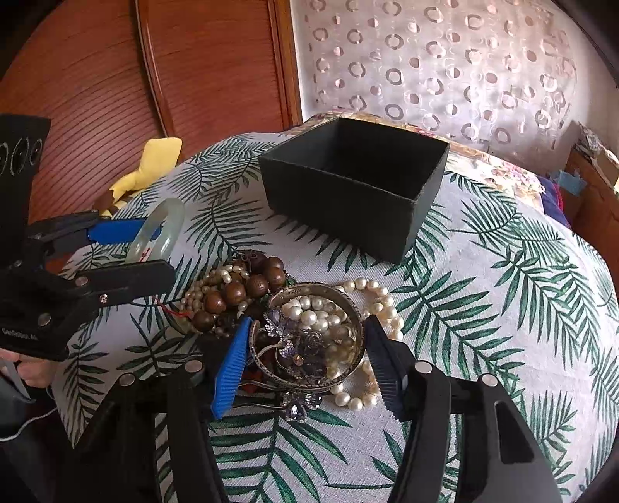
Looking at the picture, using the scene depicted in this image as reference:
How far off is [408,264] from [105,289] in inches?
7.26

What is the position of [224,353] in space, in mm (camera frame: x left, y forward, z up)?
(32, 83, -36)

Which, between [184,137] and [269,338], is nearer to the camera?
[269,338]

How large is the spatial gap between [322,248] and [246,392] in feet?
0.378

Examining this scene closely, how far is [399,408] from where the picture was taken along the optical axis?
0.066 metres

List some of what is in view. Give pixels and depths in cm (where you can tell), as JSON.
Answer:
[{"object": "wooden wardrobe", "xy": [97, 97]}, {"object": "purple flower brooch", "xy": [298, 356], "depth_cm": 11.1}, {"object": "pearl strand", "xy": [374, 308]}, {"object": "metal bangle", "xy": [310, 341]}]

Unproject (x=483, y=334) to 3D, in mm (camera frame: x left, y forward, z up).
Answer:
(-113, 118, -47)

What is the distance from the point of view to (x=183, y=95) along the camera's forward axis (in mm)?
646

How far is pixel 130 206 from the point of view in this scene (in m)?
0.276

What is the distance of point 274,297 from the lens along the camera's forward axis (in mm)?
126

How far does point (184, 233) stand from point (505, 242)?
0.309 m

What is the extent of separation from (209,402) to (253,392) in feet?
0.193

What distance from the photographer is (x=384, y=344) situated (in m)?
0.090

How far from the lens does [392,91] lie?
4.874 ft

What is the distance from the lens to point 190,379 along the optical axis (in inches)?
2.64

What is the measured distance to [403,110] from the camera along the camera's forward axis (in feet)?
5.126

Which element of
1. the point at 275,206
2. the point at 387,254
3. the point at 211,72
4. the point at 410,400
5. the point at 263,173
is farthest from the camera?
the point at 211,72

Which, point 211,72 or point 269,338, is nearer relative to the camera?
point 269,338
